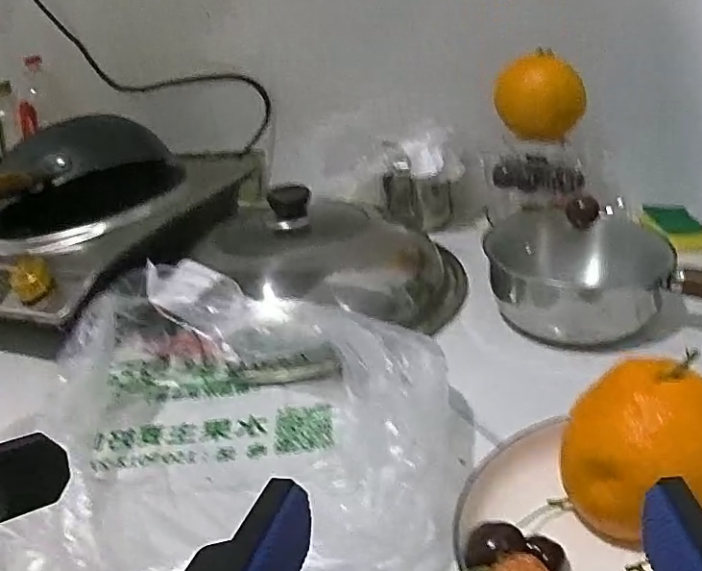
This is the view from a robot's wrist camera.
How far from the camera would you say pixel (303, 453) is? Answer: approximately 38.1 centimetres
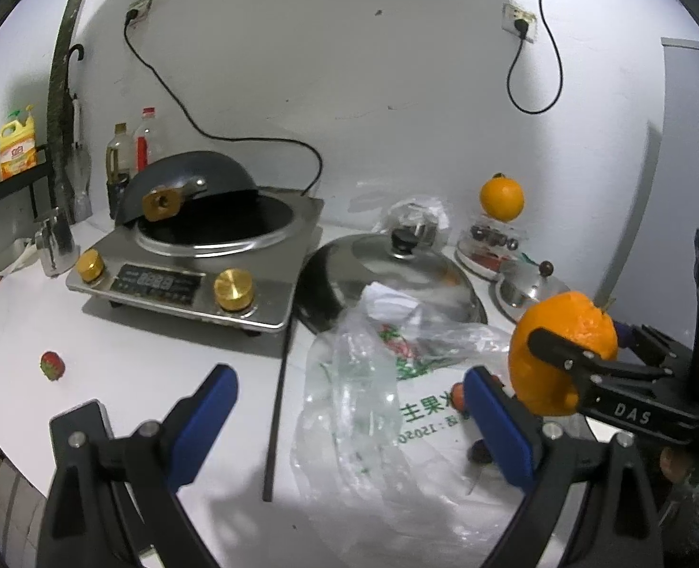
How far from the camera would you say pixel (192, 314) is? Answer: approximately 26.5 centimetres
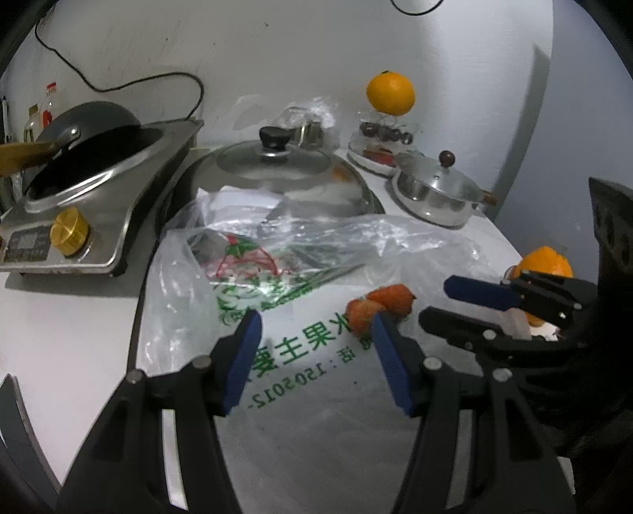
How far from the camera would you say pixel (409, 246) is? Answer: approximately 19.2 centimetres
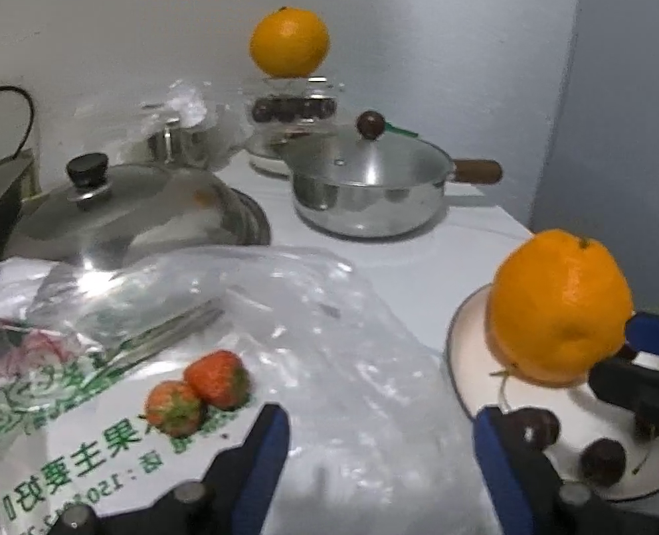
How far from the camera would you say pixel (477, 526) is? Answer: approximately 16.6 centimetres
